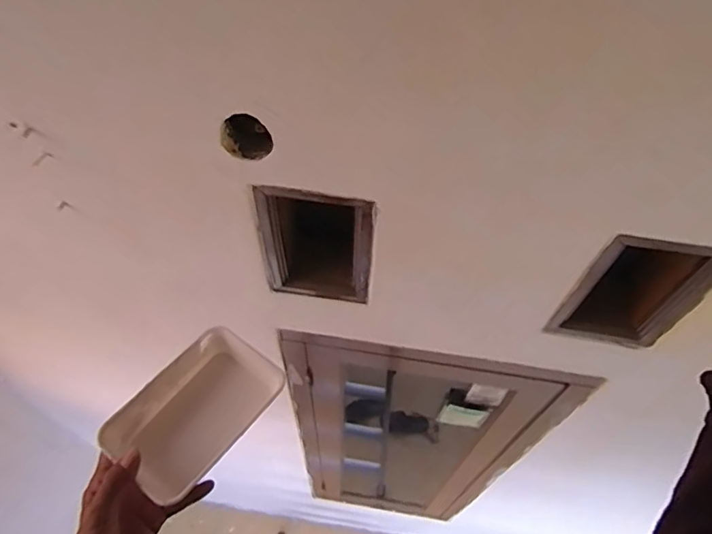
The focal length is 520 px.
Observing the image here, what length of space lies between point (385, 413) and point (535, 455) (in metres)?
0.76

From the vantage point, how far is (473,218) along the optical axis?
2.058 feet

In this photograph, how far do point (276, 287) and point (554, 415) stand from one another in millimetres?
666

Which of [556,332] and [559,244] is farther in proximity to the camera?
[556,332]

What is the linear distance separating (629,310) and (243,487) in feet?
7.41

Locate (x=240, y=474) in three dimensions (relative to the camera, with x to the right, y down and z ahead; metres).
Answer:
(-0.564, 1.011, 2.509)

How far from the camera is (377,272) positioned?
0.76 metres

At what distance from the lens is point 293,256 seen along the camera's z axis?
882mm

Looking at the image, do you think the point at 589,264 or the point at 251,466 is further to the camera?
the point at 251,466

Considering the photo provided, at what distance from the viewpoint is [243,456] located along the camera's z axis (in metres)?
2.49

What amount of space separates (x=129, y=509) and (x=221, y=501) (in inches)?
92.12

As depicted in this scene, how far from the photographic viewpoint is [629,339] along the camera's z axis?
784 millimetres

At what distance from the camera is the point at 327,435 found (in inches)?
74.01

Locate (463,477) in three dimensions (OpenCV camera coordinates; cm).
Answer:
(33.6, 65.9, 161.0)

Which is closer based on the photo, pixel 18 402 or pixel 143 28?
pixel 143 28

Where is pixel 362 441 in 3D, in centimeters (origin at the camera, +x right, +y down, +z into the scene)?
(3.3, 85.5, 252.2)

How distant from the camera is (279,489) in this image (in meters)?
2.58

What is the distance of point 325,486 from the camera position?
209.9 cm

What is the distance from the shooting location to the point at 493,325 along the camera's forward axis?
2.698 ft

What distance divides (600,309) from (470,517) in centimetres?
219.5

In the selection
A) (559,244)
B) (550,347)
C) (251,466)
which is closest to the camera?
(559,244)

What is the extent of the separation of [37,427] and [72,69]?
3.947 ft

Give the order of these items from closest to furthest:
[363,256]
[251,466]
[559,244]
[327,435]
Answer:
[559,244] → [363,256] → [327,435] → [251,466]
